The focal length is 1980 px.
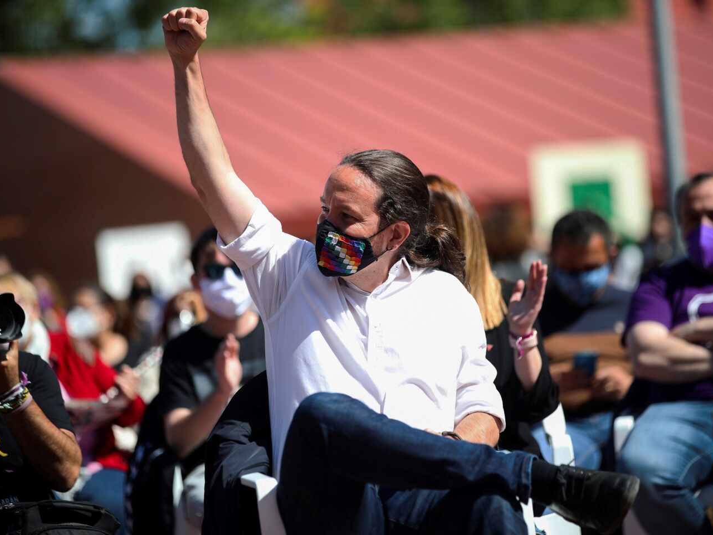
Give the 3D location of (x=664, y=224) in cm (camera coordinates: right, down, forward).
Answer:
(317, -44, 2035)

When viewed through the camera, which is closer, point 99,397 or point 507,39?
point 99,397

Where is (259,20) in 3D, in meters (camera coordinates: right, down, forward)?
(-3.18, -8.12, 65.01)

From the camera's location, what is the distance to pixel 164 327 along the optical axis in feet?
36.9

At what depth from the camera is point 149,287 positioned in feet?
56.6

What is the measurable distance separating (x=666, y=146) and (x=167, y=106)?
52.4ft

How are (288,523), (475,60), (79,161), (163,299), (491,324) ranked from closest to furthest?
1. (288,523)
2. (491,324)
3. (163,299)
4. (79,161)
5. (475,60)

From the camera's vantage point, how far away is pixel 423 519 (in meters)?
5.69

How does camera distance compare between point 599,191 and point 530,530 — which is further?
point 599,191

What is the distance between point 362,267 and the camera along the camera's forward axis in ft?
19.8

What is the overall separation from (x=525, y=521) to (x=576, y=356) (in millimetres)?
3583

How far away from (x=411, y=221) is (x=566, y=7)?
2735 inches

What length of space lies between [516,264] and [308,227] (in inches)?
233

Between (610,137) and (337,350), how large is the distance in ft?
93.0

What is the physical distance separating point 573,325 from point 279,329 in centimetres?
445

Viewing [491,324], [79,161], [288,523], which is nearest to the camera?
[288,523]

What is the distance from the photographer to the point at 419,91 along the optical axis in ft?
113

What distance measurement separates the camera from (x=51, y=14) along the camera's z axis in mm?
55626

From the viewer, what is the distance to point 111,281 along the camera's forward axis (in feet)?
82.2

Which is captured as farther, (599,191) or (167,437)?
(599,191)

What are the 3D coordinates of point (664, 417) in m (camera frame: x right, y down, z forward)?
(1.24, 0.61, 7.98)

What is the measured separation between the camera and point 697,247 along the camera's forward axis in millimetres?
8448

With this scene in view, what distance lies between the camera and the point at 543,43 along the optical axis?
124ft
